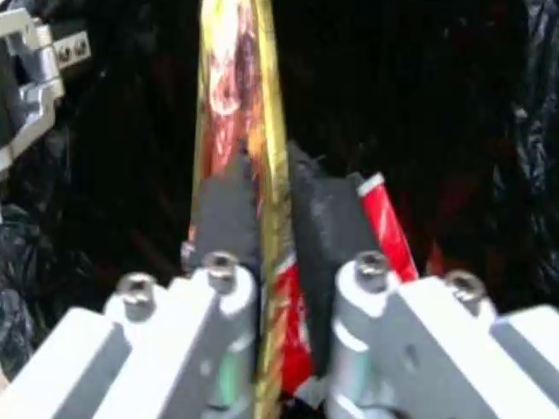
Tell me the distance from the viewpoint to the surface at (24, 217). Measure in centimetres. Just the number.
18.0
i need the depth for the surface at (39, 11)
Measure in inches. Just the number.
7.1
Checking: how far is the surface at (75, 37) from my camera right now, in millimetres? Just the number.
189
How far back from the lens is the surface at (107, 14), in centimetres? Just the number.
21.0
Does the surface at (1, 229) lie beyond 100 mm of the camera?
Yes.
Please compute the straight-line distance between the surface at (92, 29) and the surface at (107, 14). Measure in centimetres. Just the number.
1.1
